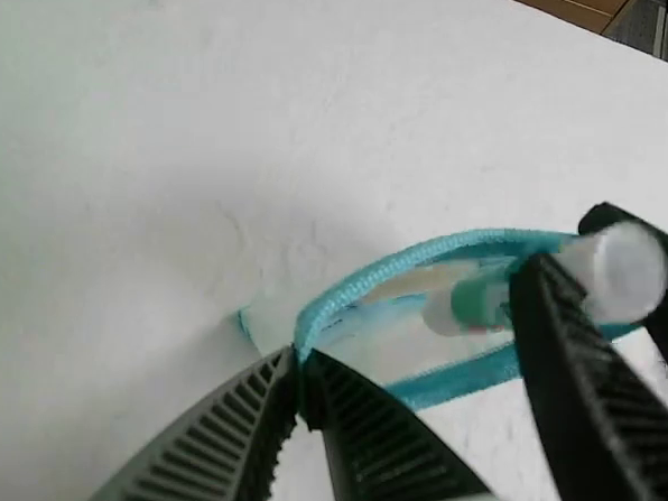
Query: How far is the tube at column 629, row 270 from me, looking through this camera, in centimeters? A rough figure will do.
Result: 12 centimeters
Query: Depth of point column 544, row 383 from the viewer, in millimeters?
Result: 102 millimeters
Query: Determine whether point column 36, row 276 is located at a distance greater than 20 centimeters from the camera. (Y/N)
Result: Y
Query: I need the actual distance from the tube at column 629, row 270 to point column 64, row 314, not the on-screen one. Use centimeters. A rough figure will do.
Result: 31 centimeters
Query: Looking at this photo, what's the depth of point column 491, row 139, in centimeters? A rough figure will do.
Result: 41 centimeters
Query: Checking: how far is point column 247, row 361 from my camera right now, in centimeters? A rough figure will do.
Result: 32 centimeters
